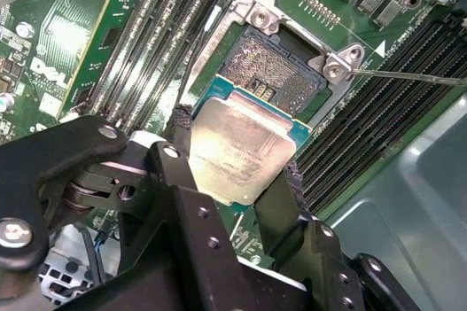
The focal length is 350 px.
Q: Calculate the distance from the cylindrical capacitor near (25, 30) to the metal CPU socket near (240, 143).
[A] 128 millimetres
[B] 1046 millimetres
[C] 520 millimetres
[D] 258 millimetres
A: A
